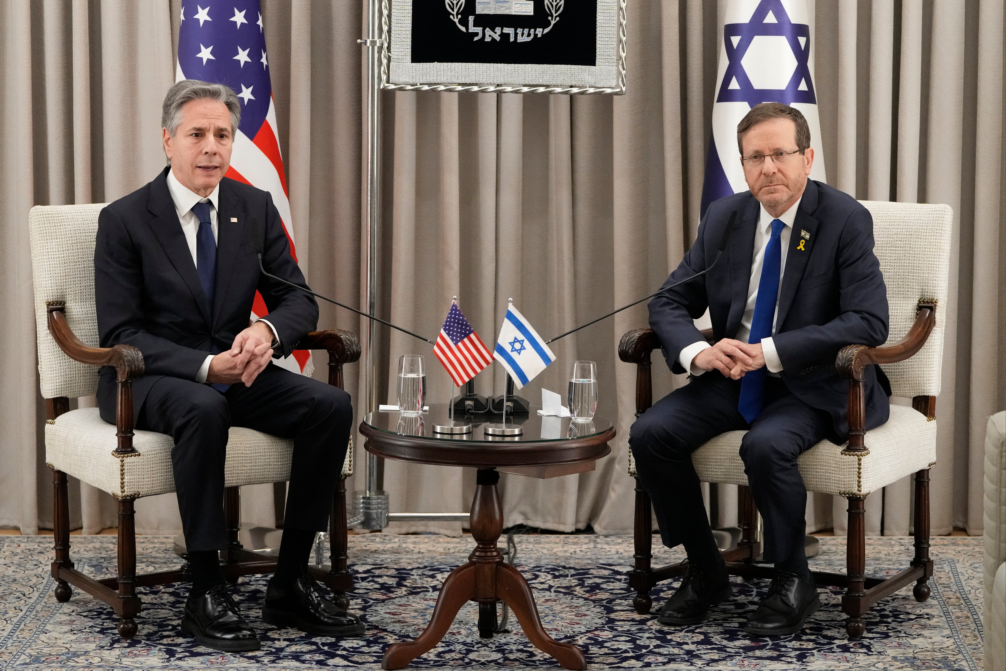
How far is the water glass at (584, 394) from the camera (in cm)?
534.4
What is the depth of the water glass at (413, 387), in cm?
537.1
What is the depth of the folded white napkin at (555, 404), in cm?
548.4
